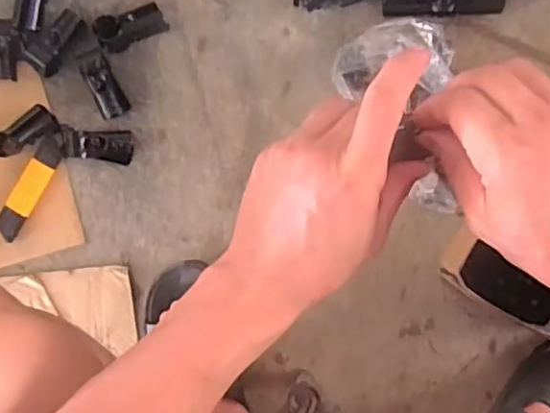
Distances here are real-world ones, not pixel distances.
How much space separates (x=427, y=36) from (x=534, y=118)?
1.362 feet

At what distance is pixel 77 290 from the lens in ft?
2.435

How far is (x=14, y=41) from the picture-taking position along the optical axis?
29.26 inches

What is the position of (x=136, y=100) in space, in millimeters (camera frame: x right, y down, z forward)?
(-168, -128, 748)

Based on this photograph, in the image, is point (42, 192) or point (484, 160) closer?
point (484, 160)

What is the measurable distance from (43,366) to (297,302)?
16.4 cm

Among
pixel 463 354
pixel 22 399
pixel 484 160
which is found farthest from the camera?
pixel 463 354

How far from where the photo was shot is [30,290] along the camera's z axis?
2.446 ft

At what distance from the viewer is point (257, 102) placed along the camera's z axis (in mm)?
736

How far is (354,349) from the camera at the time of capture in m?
0.715

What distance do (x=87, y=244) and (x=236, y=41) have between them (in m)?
0.303

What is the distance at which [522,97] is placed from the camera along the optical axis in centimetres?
32.6

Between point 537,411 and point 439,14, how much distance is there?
44.5cm

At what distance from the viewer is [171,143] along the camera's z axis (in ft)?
2.434

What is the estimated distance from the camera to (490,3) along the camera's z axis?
0.682 m

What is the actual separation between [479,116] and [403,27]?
402mm

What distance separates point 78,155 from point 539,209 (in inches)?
21.97

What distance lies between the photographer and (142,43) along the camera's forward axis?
2.462ft

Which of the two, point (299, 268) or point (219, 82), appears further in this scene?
point (219, 82)

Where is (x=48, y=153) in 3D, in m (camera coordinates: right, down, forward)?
(-0.275, -0.064, 0.742)

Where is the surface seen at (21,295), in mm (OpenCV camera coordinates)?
(-312, 110, 744)

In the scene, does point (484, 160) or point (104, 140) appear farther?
point (104, 140)

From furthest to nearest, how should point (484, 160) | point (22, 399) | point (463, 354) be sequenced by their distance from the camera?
point (463, 354), point (22, 399), point (484, 160)
